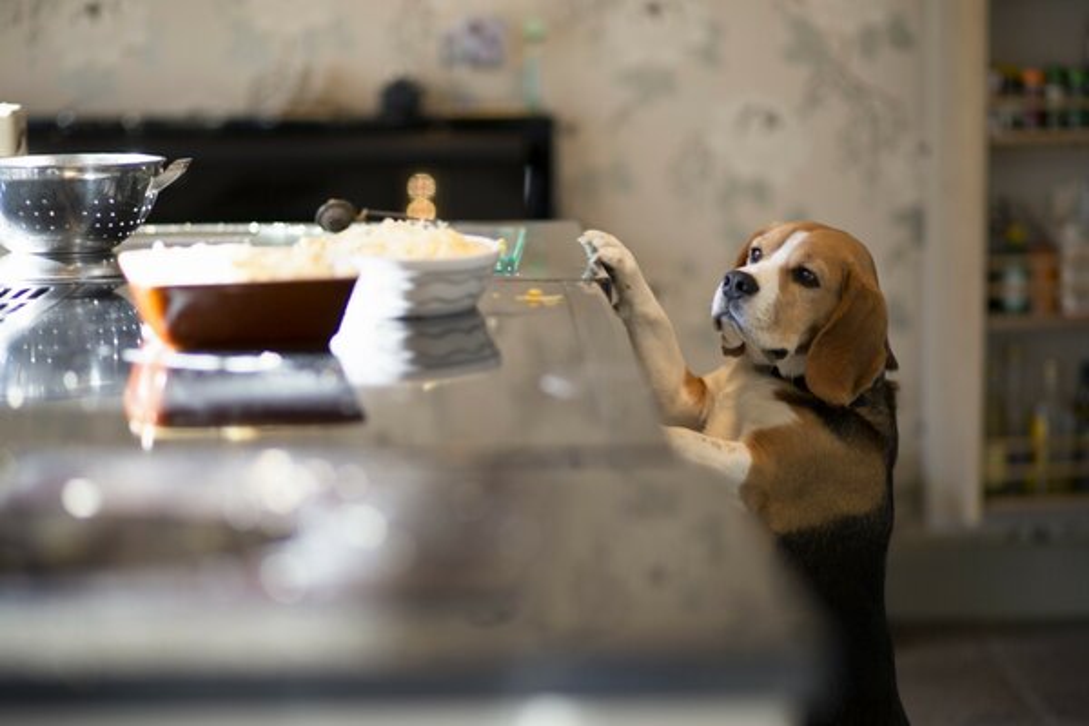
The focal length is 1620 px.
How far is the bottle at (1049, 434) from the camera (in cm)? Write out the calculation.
Opposite edges: (1048, 358), (1047, 493)
Physical span ≈ 33.5 cm
Apparent span = √((1048 − 1047)² + (493 − 358)²) = 135 px
Distance from the camera = focal length × physical span / apparent span = 1620 × 33.5 / 135 = 402.0 cm
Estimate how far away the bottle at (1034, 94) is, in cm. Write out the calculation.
Opposite edges: (1033, 67), (1032, 129)
Physical span ≈ 14.7 cm
Apparent span = √((1033 − 1032)² + (129 − 67)²) = 62 px
Distance from the camera = focal length × physical span / apparent span = 1620 × 14.7 / 62 = 384.1 cm
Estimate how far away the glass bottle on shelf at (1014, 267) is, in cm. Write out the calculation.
Opposite edges: (1014, 220), (1014, 313)
Physical span ≈ 22.4 cm
Apparent span = 313 − 220 = 93 px
Distance from the camera = focal length × physical span / apparent span = 1620 × 22.4 / 93 = 390.2 cm
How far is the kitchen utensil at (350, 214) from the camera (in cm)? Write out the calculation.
Opposite edges: (314, 218), (422, 219)
Physical span ≈ 12.0 cm
Apparent span = √((422 − 314)² + (219 − 218)²) = 108 px
Distance from the camera = focal length × physical span / apparent span = 1620 × 12.0 / 108 = 180.0 cm
